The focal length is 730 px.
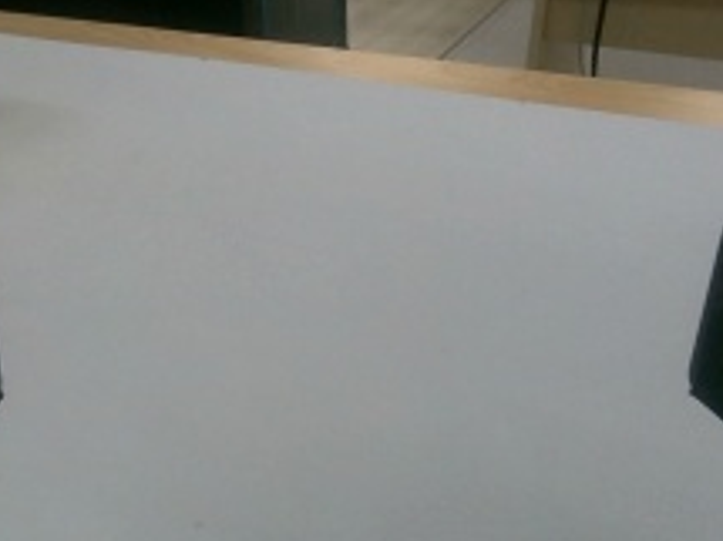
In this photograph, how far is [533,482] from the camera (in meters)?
0.19

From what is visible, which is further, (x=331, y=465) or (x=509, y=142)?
(x=509, y=142)

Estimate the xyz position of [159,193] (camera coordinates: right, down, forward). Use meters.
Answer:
(-0.090, -0.035, 0.321)

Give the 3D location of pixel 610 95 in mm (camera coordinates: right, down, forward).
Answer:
(148, -105, 453)

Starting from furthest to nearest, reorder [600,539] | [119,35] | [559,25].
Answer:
[559,25] → [119,35] → [600,539]

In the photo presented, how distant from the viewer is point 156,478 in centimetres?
19.2

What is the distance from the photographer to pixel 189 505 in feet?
0.61

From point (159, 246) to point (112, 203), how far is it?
4.6 centimetres

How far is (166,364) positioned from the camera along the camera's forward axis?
0.753ft

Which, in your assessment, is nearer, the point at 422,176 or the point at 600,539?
the point at 600,539

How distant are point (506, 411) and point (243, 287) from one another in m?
0.10

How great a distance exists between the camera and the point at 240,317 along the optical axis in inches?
9.82

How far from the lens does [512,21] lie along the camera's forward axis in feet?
9.26

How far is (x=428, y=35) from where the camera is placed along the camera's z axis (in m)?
2.71

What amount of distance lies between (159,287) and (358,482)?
11.3 centimetres

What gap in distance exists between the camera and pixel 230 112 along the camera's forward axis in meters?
0.39

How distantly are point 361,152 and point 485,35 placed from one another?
8.222ft

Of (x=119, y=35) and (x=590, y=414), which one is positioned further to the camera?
(x=119, y=35)

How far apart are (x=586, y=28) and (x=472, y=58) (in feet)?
3.29

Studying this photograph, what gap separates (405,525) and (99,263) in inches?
6.37

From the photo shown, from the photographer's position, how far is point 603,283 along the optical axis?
26.2 centimetres

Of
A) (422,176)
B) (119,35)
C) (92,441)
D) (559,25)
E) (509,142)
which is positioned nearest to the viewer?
(92,441)

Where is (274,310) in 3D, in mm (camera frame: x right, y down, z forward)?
(-31, 14, 252)
